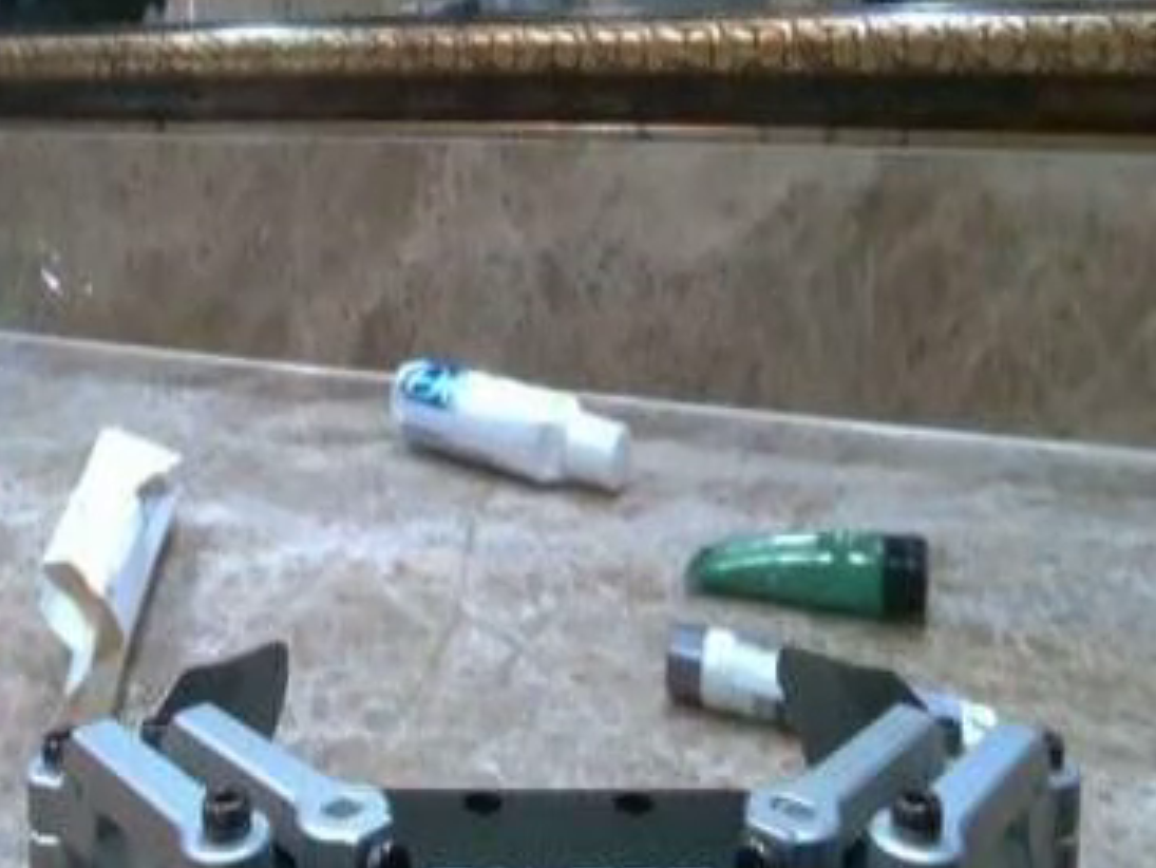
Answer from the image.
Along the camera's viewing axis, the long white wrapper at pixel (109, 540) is 41.0 centimetres out.
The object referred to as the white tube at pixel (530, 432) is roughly 13.4 centimetres long.
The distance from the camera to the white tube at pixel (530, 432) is 52.5 centimetres.
